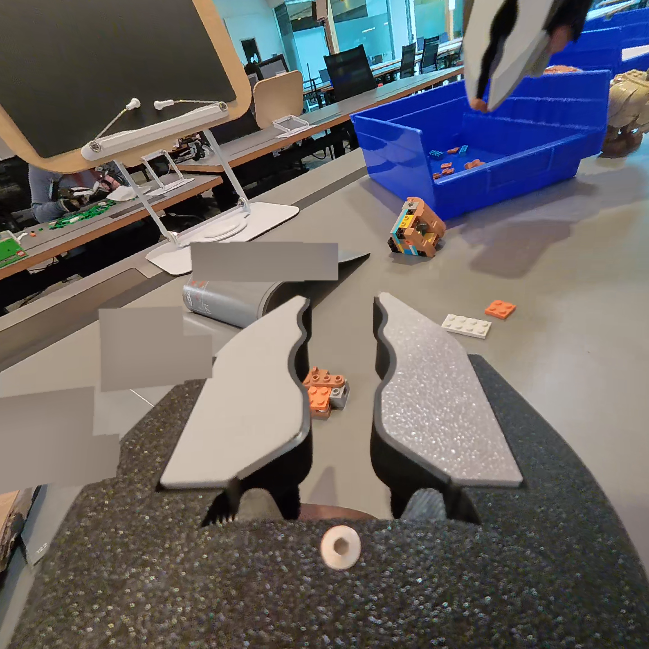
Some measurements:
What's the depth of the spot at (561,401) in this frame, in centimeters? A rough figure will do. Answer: 18 centimeters
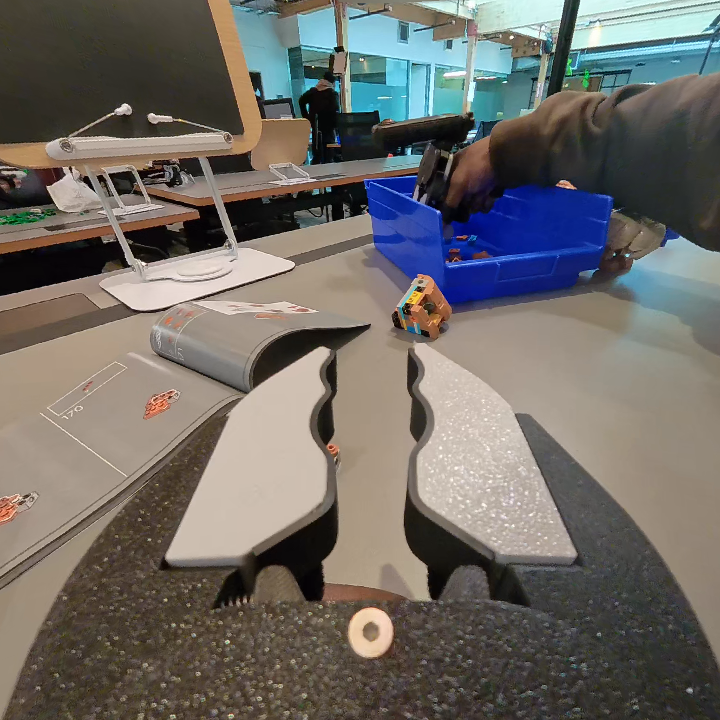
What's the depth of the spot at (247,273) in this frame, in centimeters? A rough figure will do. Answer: 54 centimeters
